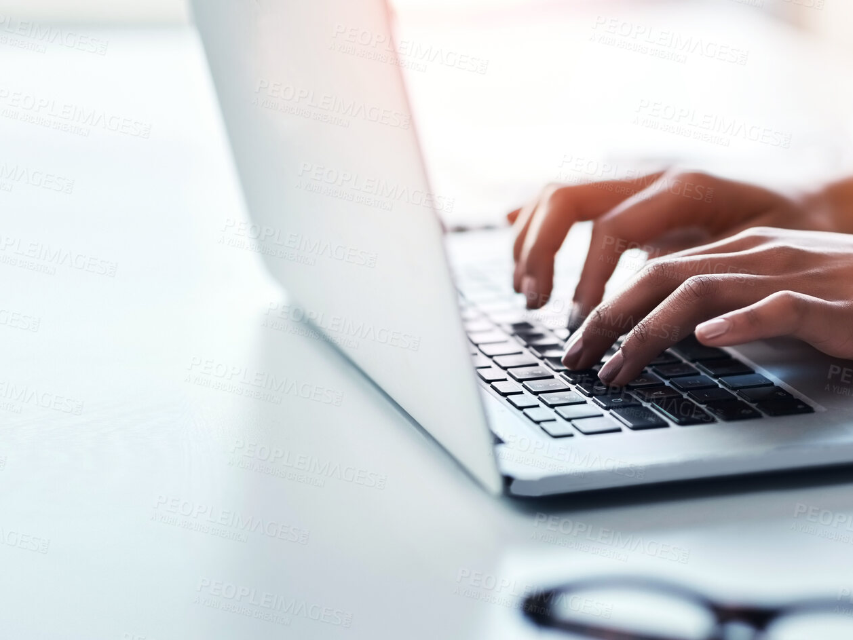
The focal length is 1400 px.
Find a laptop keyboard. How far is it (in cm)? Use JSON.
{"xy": [592, 403], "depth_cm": 52.4}
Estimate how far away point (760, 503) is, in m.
0.480
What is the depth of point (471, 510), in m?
0.478
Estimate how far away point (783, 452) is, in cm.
48.4
